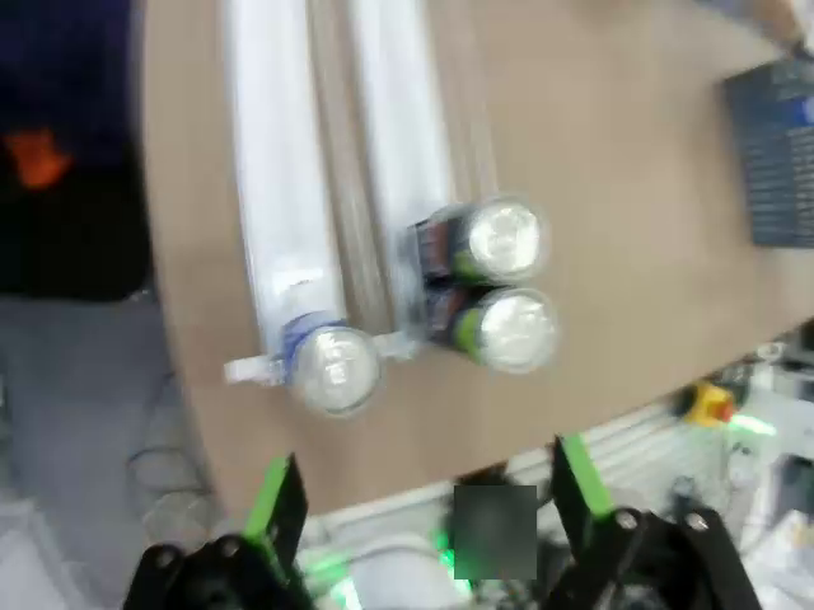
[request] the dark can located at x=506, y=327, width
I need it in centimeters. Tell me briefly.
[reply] 4.8 centimetres, roughly.
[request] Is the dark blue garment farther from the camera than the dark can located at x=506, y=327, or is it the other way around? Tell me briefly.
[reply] Farther: the dark blue garment
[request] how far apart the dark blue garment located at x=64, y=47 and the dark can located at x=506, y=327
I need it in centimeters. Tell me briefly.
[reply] About 76.6 centimetres apart.
